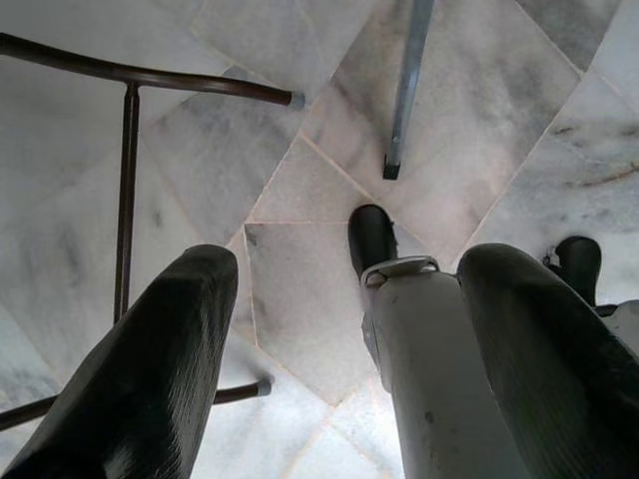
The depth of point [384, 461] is 678 mm.
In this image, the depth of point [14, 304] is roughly 696 mm.
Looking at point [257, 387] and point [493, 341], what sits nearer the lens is point [493, 341].
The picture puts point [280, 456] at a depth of 692 mm.
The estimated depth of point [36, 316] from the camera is 696 mm.
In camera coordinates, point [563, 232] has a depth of 621 mm.
